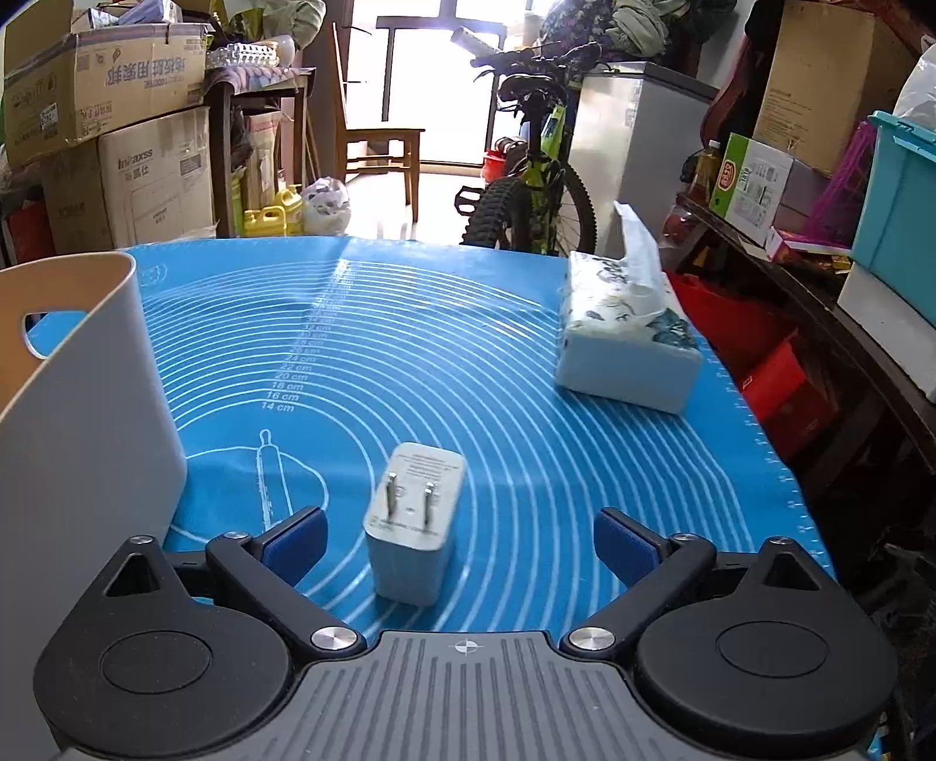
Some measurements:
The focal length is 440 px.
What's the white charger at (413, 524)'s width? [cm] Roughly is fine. Somewhere near 3 centimetres.
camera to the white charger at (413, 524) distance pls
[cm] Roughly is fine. It's about 14 centimetres away.
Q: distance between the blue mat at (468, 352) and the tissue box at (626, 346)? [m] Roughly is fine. ~0.11 metres
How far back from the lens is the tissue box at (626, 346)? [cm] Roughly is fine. Estimated at 25 centimetres.
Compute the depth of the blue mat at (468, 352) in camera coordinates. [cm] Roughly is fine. That's 30 centimetres.
